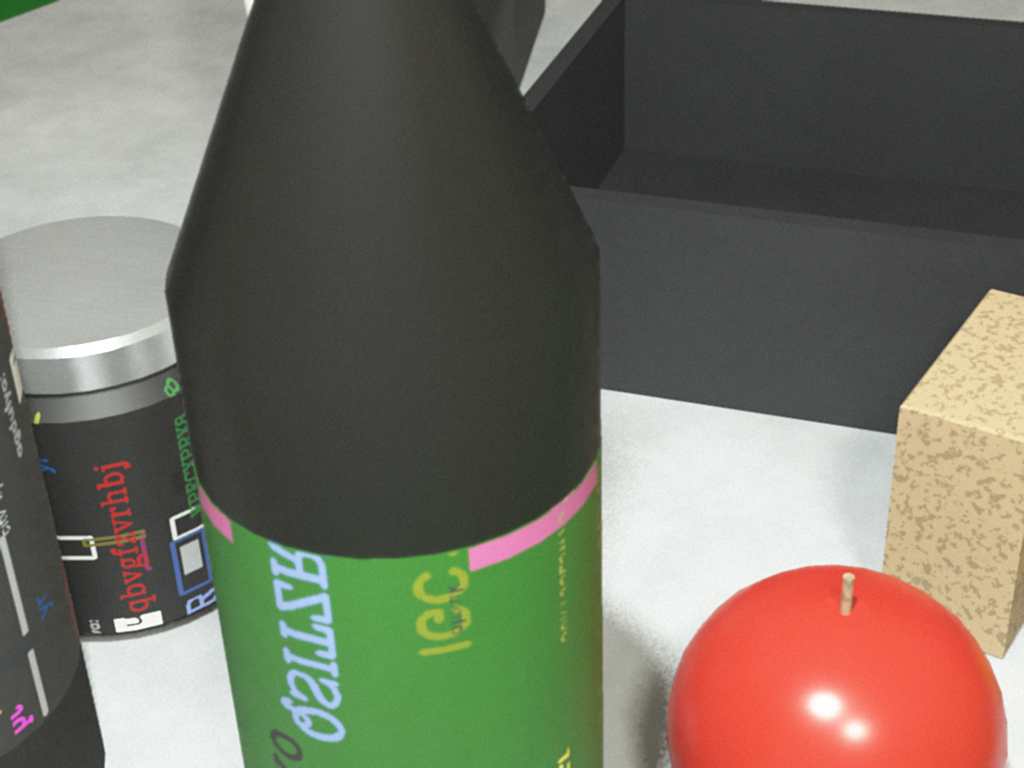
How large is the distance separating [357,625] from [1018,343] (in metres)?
0.256

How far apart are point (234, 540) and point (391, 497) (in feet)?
0.118

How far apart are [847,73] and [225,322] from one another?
1.620 feet

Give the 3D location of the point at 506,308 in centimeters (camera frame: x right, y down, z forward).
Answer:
(-0.1, -1.2, 26.6)

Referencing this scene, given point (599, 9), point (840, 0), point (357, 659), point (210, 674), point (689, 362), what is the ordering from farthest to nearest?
point (840, 0) > point (599, 9) > point (689, 362) > point (210, 674) > point (357, 659)

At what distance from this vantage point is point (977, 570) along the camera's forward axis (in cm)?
46.1

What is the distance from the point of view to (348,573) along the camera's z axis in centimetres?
28.2

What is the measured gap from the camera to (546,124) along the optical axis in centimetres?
64.0

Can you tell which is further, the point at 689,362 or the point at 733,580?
the point at 689,362

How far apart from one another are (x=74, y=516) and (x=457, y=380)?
0.232 m

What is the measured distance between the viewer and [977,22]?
2.234ft

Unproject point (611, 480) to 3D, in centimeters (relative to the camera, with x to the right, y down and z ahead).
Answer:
(3.3, 3.2, 55.1)

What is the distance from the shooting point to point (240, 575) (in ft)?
0.973

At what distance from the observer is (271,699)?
309 mm

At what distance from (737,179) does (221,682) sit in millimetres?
358

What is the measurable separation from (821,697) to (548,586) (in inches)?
3.80

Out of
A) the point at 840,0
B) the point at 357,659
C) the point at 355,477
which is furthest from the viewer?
the point at 840,0

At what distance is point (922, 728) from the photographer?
0.364m

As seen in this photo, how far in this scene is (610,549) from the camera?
20.47 inches

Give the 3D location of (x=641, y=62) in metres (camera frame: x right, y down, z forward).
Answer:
(0.057, -0.142, 0.736)

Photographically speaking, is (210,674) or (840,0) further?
(840,0)

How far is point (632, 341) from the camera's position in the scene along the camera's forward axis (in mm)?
582
